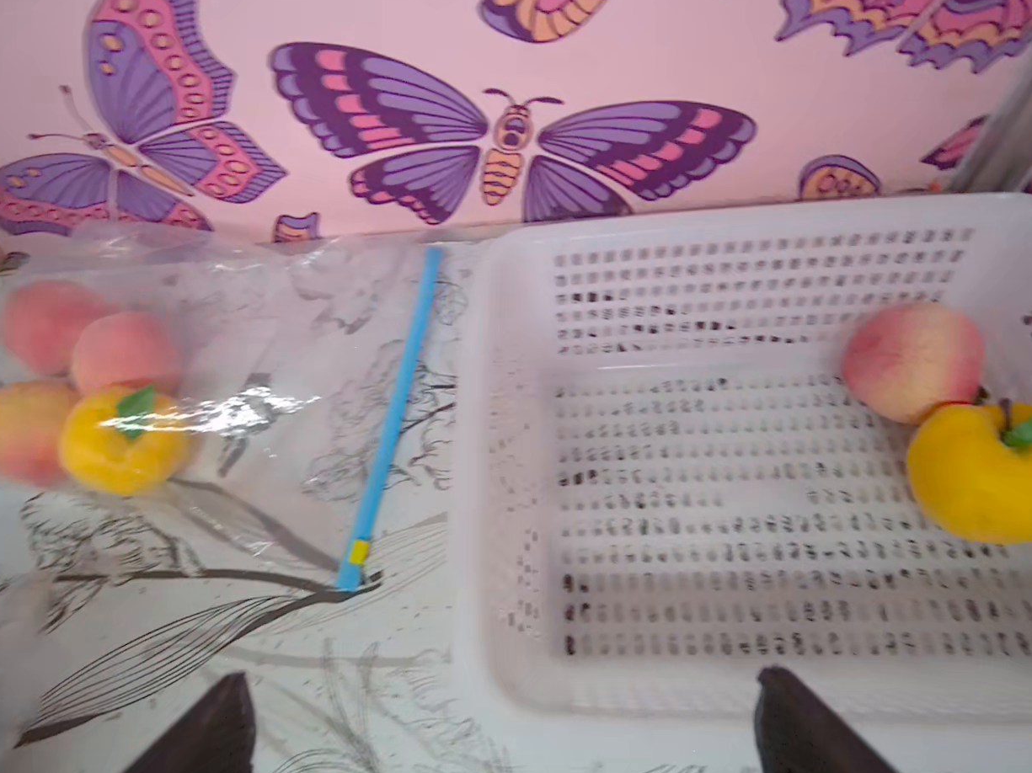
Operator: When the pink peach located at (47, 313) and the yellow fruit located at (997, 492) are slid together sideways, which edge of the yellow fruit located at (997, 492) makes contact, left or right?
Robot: left
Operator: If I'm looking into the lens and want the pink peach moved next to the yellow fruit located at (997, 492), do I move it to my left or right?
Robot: left
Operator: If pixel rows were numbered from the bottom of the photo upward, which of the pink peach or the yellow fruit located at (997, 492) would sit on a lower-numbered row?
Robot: the yellow fruit
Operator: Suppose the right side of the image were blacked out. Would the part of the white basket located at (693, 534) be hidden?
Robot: yes
